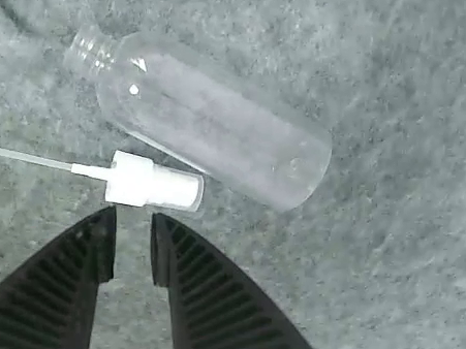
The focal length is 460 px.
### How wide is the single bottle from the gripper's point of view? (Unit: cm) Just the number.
4.8

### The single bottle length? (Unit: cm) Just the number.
13.6

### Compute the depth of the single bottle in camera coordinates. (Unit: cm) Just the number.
21.8

